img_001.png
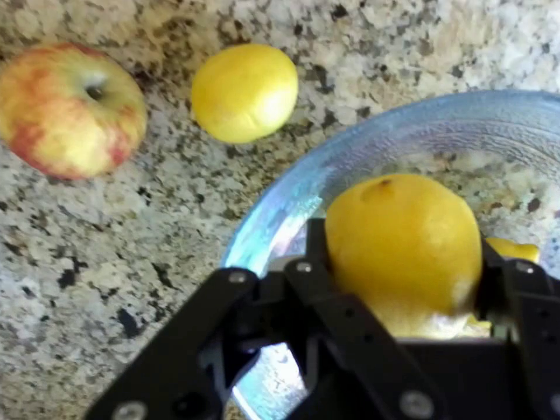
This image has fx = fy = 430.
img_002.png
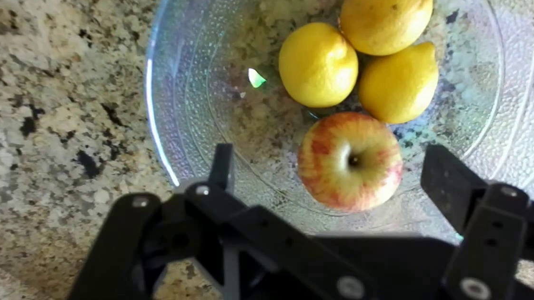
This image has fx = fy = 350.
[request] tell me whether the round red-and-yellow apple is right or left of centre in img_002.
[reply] right
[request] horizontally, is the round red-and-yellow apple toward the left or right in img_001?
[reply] left
